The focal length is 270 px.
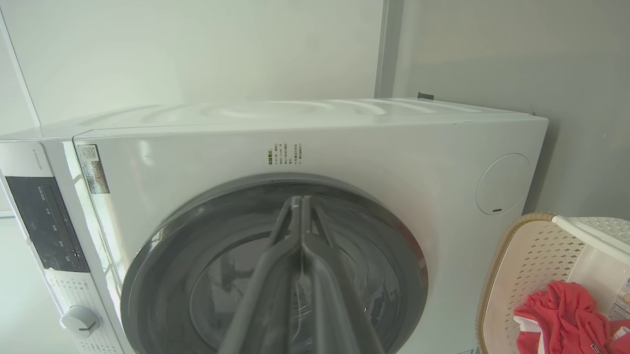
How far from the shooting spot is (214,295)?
0.435 m

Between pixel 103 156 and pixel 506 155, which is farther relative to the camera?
pixel 506 155

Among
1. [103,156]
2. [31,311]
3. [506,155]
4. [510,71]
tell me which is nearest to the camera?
[103,156]

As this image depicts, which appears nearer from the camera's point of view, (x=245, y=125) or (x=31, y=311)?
(x=245, y=125)

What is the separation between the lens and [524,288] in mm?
418

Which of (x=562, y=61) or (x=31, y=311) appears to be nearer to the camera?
(x=562, y=61)

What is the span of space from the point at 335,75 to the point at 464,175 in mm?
614

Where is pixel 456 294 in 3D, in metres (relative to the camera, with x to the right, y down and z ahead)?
(0.277, 0.231, 0.512)

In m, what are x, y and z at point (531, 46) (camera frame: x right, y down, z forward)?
(0.386, -0.234, 0.494)

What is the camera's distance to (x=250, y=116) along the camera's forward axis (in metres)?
0.458

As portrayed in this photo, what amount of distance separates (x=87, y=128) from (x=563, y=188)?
740mm

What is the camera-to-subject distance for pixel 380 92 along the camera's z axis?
963mm

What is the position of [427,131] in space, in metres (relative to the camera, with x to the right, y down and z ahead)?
(0.164, -0.066, 0.402)

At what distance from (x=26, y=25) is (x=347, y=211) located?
3.366ft

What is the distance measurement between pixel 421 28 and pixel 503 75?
1.229ft

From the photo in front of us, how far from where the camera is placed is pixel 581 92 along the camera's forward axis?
0.411 metres

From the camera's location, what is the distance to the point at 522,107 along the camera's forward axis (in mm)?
512

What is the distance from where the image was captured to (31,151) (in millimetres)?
359

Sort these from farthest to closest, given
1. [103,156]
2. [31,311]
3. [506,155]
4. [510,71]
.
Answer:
[31,311]
[510,71]
[506,155]
[103,156]

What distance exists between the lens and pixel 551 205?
456 mm

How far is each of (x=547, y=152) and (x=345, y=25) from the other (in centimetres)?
67.0

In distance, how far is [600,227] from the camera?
272 millimetres

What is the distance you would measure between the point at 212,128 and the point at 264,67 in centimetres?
59.1
